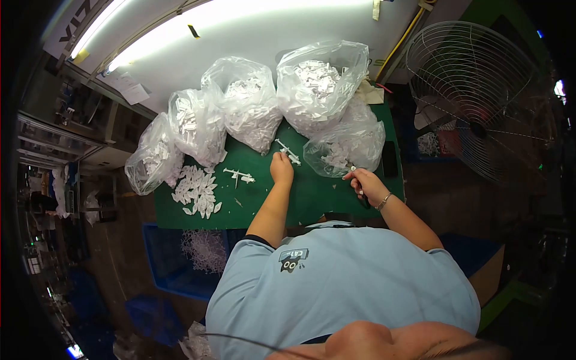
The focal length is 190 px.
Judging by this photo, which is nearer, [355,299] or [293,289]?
[355,299]

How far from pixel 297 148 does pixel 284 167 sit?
154mm

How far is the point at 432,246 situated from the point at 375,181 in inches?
9.04

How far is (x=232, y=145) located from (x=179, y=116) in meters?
0.26

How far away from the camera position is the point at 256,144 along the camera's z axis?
2.254 ft

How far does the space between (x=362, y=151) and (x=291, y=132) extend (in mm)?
289

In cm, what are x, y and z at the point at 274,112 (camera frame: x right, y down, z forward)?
(-7.3, -23.5, 65.1)

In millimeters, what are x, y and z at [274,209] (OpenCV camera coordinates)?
(-50, 89, 481)

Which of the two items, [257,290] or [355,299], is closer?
[355,299]

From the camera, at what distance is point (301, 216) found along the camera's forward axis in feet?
2.31

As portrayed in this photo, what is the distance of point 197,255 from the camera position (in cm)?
138.9

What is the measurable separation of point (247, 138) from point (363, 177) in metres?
0.45

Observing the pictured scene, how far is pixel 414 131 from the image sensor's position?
120.6 centimetres

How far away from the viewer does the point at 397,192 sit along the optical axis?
26.50 inches

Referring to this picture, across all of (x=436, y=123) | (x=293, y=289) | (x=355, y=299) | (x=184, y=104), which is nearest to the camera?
(x=355, y=299)

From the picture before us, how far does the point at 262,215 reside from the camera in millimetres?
471

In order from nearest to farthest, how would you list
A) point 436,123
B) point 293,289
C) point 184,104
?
point 293,289
point 184,104
point 436,123

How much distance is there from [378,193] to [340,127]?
0.26m

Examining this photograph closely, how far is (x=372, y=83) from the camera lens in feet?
2.40

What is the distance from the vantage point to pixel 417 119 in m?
1.20

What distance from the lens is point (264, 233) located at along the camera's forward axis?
0.43 metres

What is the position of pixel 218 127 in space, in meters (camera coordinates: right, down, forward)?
(-0.285, -0.183, 0.640)

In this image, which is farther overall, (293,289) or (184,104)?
(184,104)
